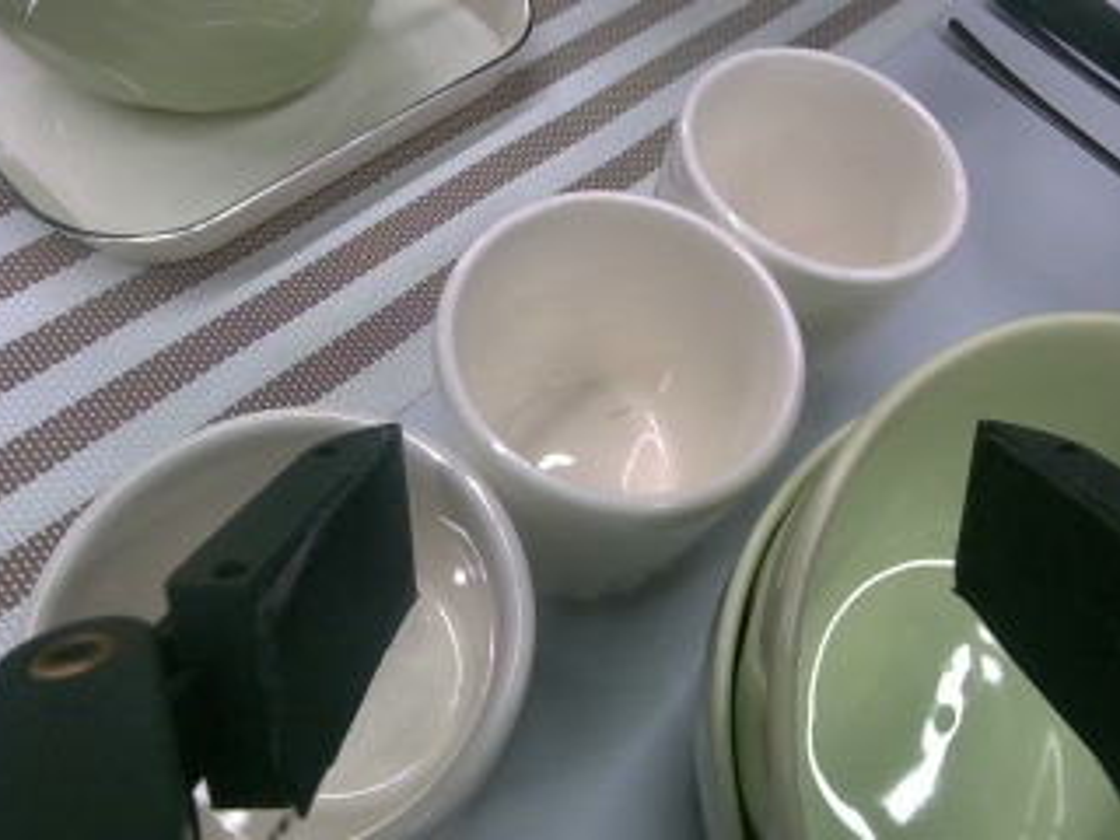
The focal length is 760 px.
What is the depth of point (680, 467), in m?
0.183
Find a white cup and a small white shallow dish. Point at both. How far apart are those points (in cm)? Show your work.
White cup: at (621, 344), depth ≈ 17.3 cm
Small white shallow dish: at (439, 708), depth ≈ 15.8 cm
Offset in the image plane ≈ 8.6 cm
Depth offset = 17.3 − 15.8 = 1.5 cm
Total distance = √(offset in the image plane² + depth offset²) = √(8.6² + 1.5²) = 8.7 cm
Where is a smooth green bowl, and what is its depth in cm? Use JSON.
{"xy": [925, 747], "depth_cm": 16.0}
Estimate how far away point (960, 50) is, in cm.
29.2
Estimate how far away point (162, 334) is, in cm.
18.4
